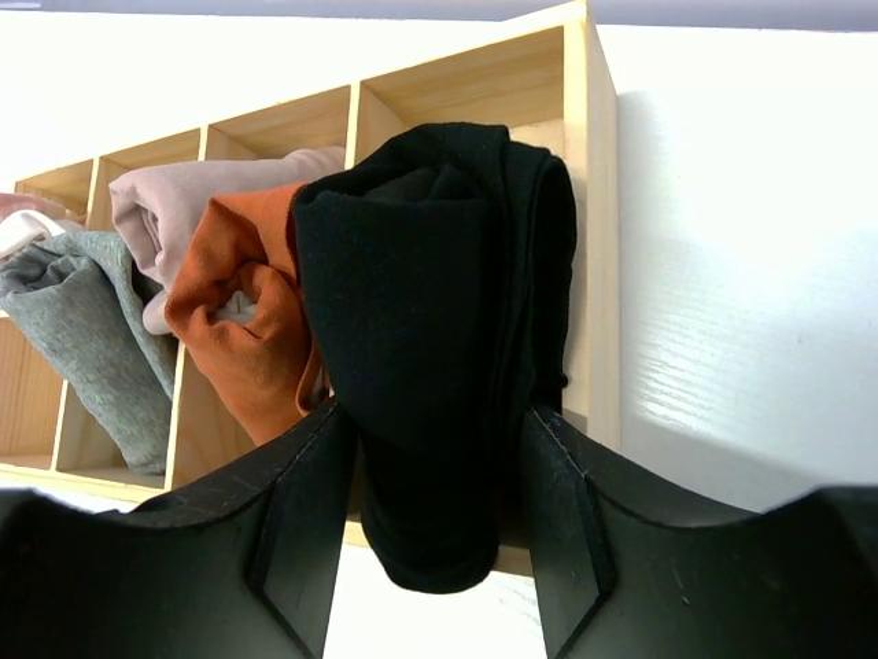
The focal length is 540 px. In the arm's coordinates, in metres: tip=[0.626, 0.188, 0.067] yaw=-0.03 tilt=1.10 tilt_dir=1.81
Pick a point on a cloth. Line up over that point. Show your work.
Cloth: pixel (436, 246)
Spot straight below the gripper: (425, 395)
Gap right in the picture: about 0.023 m
Gap up in the picture: about 0.029 m
Picture right, in the arm's axes = (cos(yaw), sin(yaw)) = (cos(-0.03), sin(-0.03)) = (1.000, -0.030)
Picture up, in the arm's axes = (-sin(yaw), cos(yaw)) = (0.030, 1.000)
Move = gap right * picture right + gap up * picture up = 0.023 * (1.000, -0.030) + 0.029 * (0.030, 1.000) = (0.024, 0.028) m
Goal = tip + move = (0.626, 0.188) + (0.024, 0.028) = (0.650, 0.216) m
Length of the move = sqrt(0.024^2 + 0.028^2) = 0.037 m
Lined up already (within 0.02 m)? 0.037 >= 0.02, so no
